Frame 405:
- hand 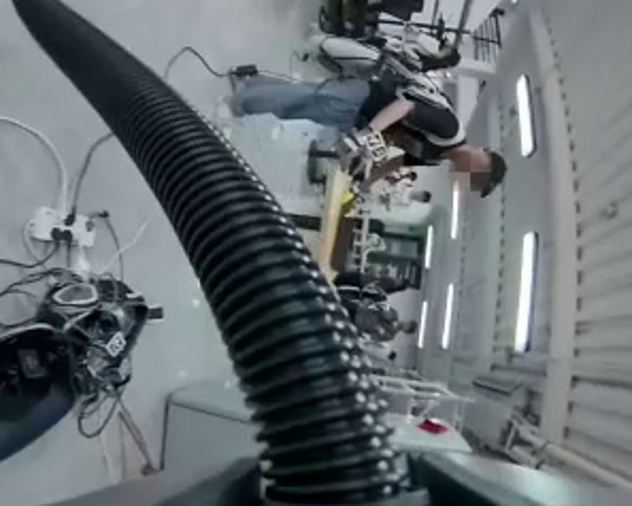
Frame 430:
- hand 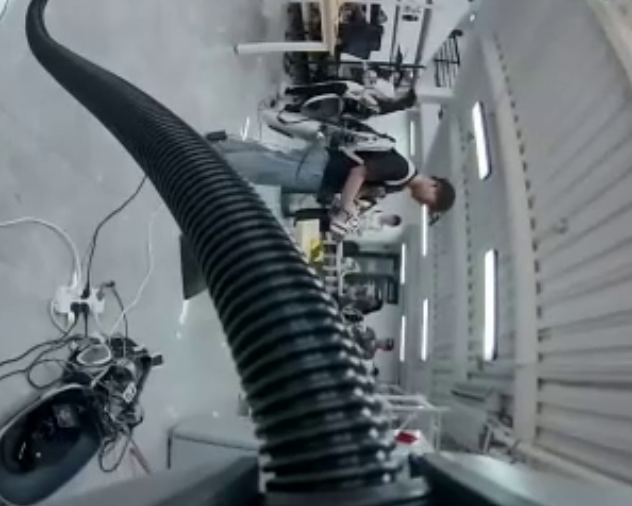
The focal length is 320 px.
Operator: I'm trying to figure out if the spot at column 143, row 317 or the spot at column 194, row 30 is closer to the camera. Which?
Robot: The spot at column 143, row 317 is closer.
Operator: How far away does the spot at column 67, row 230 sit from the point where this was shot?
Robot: Roughly 0.96 meters from the viewpoint.
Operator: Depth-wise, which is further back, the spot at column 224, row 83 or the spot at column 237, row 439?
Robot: The spot at column 224, row 83 is the more distant one.
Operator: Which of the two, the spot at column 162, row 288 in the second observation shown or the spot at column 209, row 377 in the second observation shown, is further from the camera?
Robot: The spot at column 209, row 377 in the second observation shown is the more distant one.
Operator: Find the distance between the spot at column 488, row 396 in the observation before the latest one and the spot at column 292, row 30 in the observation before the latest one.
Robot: 4.39 meters or so.
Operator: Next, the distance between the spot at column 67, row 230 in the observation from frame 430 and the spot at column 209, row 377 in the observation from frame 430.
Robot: roughly 1.51 meters
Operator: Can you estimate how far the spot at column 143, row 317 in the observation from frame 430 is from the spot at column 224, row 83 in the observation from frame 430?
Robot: approx 1.71 meters
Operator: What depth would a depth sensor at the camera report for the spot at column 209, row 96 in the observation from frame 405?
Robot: I'd say 1.57 meters.
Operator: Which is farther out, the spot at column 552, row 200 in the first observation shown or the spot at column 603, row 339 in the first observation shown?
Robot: The spot at column 552, row 200 in the first observation shown lies farther out.
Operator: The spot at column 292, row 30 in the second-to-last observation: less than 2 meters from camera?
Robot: no
